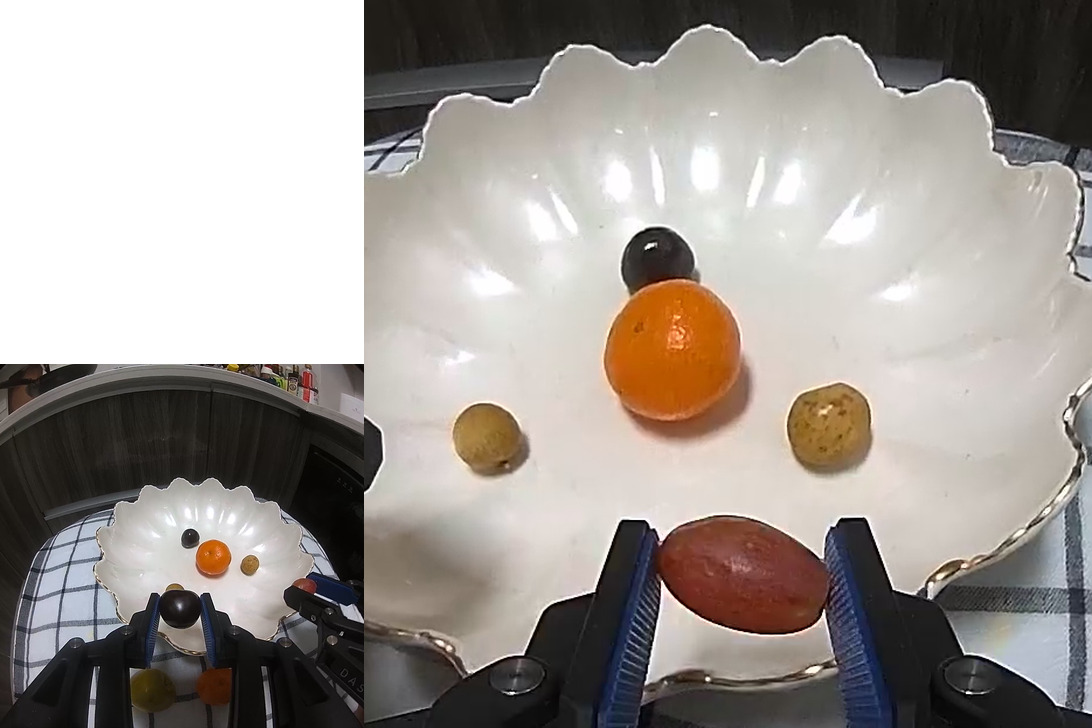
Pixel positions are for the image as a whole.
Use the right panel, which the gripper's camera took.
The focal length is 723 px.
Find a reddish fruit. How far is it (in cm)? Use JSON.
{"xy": [740, 574], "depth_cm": 10.8}
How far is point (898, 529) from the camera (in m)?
0.204
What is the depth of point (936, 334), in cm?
25.7
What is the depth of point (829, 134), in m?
0.299
